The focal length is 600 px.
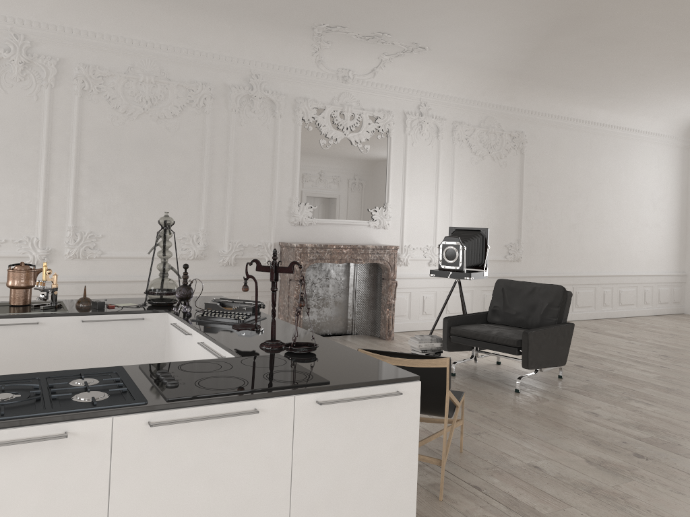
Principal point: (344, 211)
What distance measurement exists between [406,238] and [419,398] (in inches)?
239

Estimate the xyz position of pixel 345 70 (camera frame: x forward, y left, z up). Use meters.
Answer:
(7.92, 0.00, 1.87)

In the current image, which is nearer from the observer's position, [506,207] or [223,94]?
[223,94]

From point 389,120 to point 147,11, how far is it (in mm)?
3444

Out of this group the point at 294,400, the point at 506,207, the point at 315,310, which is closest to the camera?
the point at 294,400

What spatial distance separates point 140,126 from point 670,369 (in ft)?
21.7

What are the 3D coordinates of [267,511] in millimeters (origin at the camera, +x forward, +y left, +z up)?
(2144, 278, -1082)

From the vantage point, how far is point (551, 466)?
12.6 feet

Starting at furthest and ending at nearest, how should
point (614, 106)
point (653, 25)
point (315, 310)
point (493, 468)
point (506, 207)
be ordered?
point (614, 106), point (506, 207), point (315, 310), point (653, 25), point (493, 468)

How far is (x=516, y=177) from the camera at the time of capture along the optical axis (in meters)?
9.56

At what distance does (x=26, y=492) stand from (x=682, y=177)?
12.6 metres

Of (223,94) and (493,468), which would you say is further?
(223,94)

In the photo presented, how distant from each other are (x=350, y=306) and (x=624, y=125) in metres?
6.38

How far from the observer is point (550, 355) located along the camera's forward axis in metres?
5.75

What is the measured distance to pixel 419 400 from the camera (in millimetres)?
2474

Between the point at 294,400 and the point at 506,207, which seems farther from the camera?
the point at 506,207

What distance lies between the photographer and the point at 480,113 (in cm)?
916

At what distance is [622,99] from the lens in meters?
10.2

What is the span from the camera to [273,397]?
2168 millimetres

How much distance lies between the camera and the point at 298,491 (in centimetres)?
220

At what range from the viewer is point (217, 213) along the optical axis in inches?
281

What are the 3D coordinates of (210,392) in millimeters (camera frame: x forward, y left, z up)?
(2108, 476, -642)

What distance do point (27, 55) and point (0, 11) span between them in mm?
477
